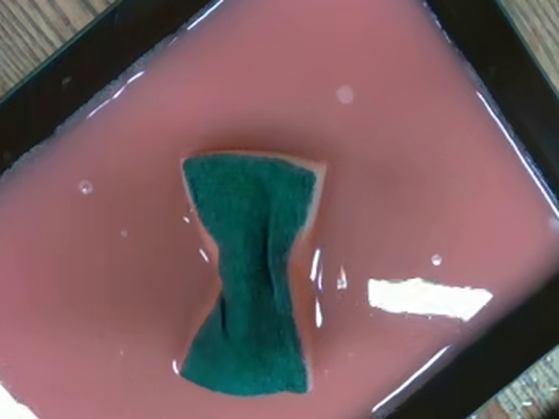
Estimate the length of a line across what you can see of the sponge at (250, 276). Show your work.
Real size ≈ 8.9 cm
Endpoints: (250, 155), (250, 395)
Apparent size = 395 − 155 = 240 px
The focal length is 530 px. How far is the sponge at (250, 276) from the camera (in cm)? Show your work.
Distance from the camera = focal length × real size ÷ apparent size = 530 × 8.9 ÷ 240 = 19.7 cm
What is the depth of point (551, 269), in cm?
23.2
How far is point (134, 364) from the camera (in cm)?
21.8
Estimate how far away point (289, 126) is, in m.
0.209
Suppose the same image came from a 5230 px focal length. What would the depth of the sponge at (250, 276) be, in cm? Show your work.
Distance from the camera = focal length × real size ÷ apparent size = 5230 × 8.9 ÷ 240 = 193.9 cm
